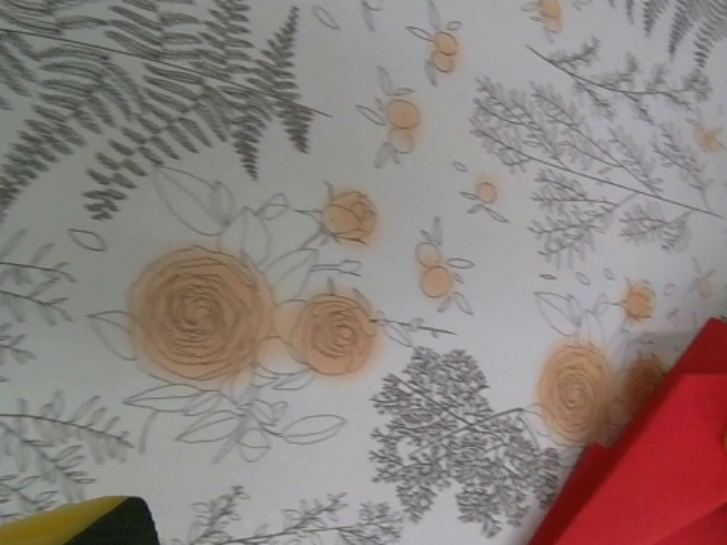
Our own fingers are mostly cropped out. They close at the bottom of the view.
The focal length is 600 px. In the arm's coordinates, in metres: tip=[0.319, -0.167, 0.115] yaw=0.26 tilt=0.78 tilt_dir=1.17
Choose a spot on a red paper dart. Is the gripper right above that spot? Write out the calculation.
Red paper dart: at (635, 541)
Going straight down, the gripper lands at: (270, 457)
Gap right in the image ~ 0.138 m
Gap up in the image ~ -0.040 m
Image right, in the arm's axes = (cos(yaw), sin(yaw)) = (cos(0.26), sin(0.26)) = (0.966, 0.257)
Image up, in the arm's axes = (-sin(yaw), cos(yaw)) = (-0.257, 0.966)
Move = gap right * image right + gap up * image up = 0.138 * (0.966, 0.257) + (-0.040) * (-0.257, 0.966) = (0.144, -0.003) m
Goal = tip + move = (0.319, -0.167) + (0.144, -0.003) = (0.463, -0.170) m
Length of the move = sqrt(0.144**2 + (-0.003)**2) = 0.144 m
Lined up (within 0.02 m)? 0.144 >= 0.02, so no
